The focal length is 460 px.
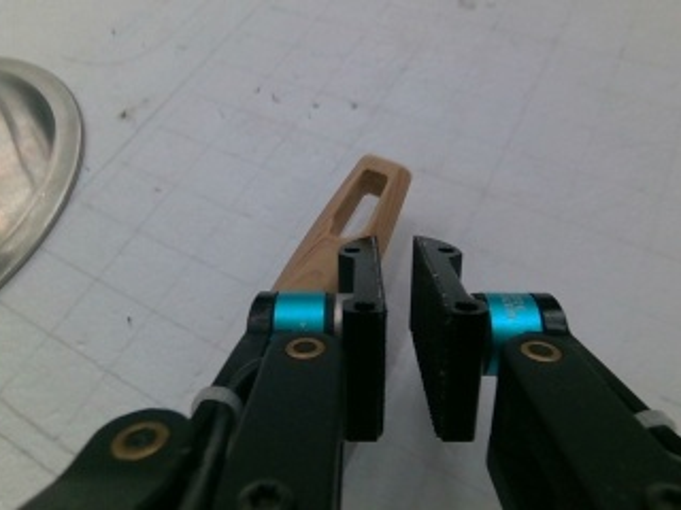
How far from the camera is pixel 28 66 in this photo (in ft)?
0.669

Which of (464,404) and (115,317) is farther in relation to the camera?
(115,317)

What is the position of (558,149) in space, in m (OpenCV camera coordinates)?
(0.072, -0.035, 0.151)

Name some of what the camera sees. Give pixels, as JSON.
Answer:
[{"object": "small wooden stick", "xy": [358, 200]}]

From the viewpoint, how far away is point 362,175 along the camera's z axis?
12.3cm

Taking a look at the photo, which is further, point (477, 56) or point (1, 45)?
point (1, 45)

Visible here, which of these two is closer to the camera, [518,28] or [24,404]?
[24,404]

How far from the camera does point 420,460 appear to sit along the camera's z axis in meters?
0.110

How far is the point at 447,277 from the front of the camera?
85mm

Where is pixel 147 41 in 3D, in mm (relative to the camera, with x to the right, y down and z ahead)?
(-85, -95, 206)

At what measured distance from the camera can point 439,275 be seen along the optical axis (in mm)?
86

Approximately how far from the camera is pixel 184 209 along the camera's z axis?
0.156m

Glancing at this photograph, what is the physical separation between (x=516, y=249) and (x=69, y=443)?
5.25 inches

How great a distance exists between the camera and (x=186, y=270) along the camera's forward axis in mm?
144

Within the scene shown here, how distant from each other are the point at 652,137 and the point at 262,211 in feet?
0.429

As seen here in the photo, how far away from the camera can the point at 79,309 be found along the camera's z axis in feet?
0.464

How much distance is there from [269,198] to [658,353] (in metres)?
0.120
